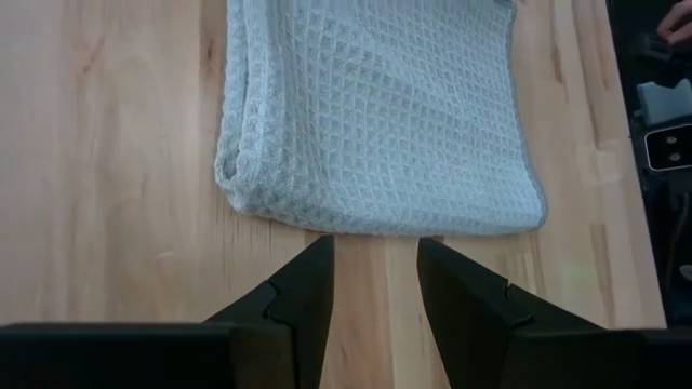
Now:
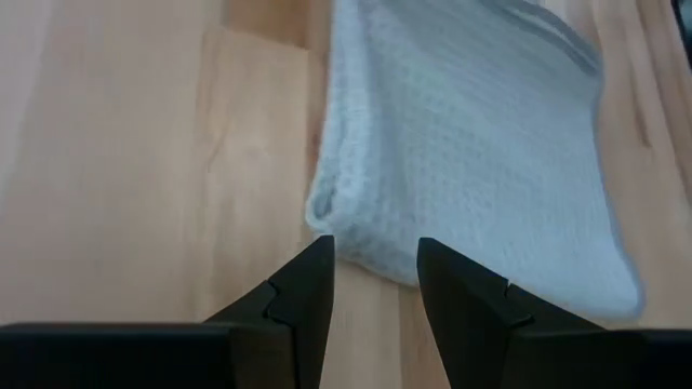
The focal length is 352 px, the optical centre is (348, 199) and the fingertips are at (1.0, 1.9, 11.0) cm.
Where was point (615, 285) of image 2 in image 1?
[523, 203]
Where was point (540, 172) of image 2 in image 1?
[456, 107]
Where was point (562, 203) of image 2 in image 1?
[478, 137]
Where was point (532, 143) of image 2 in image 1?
[452, 76]
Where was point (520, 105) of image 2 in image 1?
[436, 42]
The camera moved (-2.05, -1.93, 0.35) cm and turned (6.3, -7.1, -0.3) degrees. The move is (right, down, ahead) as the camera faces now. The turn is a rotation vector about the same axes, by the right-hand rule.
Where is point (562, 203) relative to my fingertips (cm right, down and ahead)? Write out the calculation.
Match in image 1: (478, 137)
Lens distortion: small
With the camera's turn undone = (478, 137) rotated by (-6.3, 7.1, 0.3) degrees = (528, 175)
Disparity in x = 528 - 562 = -34 px
Pixels from centre = 528 - 348 = 180 px
Depth = (focal length * move right - pixels from centre * move ahead) / disparity = (352 * (-2.05) - 180 * 0.35) / (-34) = (-721.6 - 63) / (-34) = -784.6 / (-34) = 23.1 cm
Right of the camera ~ 14.2 cm
Down from the camera ~ 0.3 cm
From the fingertips = (right, down, depth) - fingertips = (14.2, 0.3, 23.1) - (1.0, 1.9, 11.0) = (13.2, -1.6, 12.1) cm
Between the fingers? no
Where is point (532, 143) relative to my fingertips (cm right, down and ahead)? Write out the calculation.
Match in image 1: (452, 76)
Lens distortion: small
With the camera's turn undone = (452, 76) rotated by (-6.3, 7.1, 0.3) degrees = (498, 114)
Disparity in x = 498 - 532 = -34 px
Pixels from centre = 498 - 348 = 150 px
Depth = (focal length * move right - pixels from centre * move ahead) / disparity = (352 * (-2.05) - 150 * 0.35) / (-34) = (-721.6 - 52.5) / (-34) = -774.1 / (-34) = 22.8 cm
Right of the camera = (x - centre x) * depth / focal length = (532 - 348) * 22.8 / 352 = 11.9 cm
Down from the camera = (y - centre y) * depth / focal length = (143 - 199) * 22.8 / 352 = -3.6 cm
From the fingertips = (right, down, depth) - fingertips = (11.9, -3.6, 22.8) - (1.0, 1.9, 11.0) = (10.9, -5.5, 11.8) cm
Between the fingers? no
